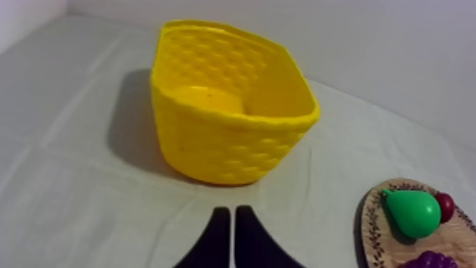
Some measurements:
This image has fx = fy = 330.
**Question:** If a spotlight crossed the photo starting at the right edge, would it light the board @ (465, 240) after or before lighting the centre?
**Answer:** before

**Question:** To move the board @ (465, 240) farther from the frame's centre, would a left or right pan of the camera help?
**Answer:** left

